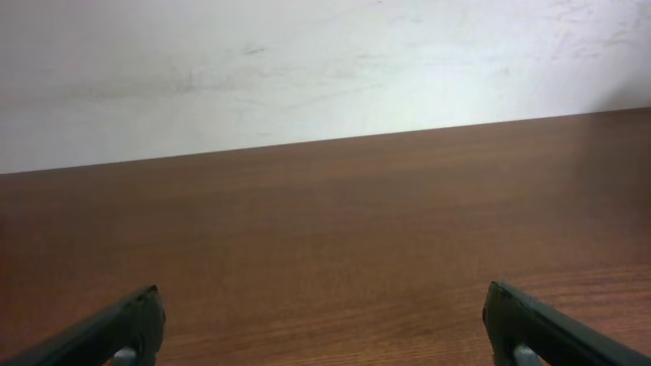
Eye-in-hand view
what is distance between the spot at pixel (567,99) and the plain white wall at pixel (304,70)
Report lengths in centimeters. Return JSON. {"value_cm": 52.1}
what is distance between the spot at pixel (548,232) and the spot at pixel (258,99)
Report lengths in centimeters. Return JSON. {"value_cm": 47.4}
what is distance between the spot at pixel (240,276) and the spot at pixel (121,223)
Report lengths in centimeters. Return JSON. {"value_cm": 21.4}
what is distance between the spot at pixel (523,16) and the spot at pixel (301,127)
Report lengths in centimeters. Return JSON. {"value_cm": 43.0}
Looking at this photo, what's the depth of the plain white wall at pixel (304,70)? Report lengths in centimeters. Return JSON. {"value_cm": 56.7}
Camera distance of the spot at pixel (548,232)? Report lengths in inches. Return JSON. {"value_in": 14.4}
